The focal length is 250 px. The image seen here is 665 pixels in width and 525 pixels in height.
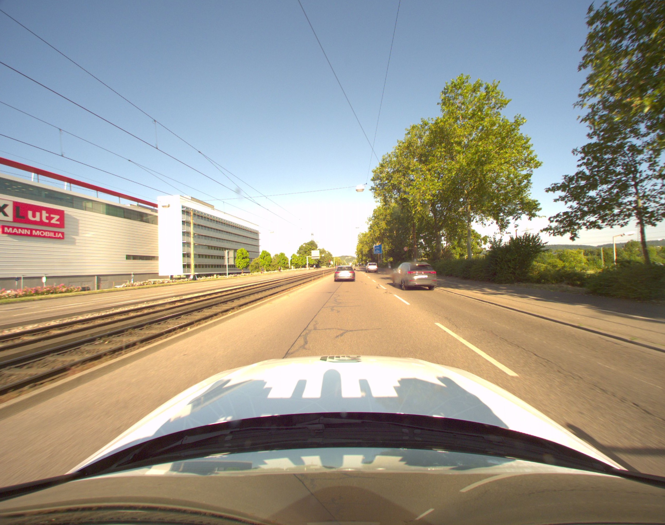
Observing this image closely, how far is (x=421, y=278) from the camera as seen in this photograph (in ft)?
42.8

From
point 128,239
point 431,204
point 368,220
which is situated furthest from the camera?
point 128,239

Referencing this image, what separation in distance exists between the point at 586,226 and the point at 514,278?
5.12 meters

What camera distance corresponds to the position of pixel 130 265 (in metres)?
78.7

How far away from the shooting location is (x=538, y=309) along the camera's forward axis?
7887 millimetres

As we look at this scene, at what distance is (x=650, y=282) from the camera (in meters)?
8.24

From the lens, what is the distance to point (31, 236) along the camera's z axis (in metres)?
55.3

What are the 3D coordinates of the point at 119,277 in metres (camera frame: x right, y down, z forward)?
(-65.83, 4.93, 75.43)

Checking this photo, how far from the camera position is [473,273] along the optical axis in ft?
63.4

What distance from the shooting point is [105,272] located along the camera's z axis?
233 ft

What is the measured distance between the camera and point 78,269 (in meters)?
64.3

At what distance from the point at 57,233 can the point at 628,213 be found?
93.7 m

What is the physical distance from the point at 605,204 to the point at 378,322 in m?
10.0

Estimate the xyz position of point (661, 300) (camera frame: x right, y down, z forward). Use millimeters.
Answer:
(10392, 1243, 7986)

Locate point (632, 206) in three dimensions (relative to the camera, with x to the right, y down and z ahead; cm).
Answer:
(1167, -213, 983)

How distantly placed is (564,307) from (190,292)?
21142 millimetres

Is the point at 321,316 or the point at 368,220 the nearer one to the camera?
the point at 321,316

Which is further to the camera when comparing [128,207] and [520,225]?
[128,207]

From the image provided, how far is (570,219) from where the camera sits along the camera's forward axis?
34.4 feet

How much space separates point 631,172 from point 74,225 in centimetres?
9581

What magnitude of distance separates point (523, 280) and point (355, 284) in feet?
35.3

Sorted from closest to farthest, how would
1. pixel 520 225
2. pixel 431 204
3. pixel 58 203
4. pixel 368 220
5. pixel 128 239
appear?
pixel 520 225, pixel 431 204, pixel 368 220, pixel 58 203, pixel 128 239

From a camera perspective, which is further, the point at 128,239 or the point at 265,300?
the point at 128,239
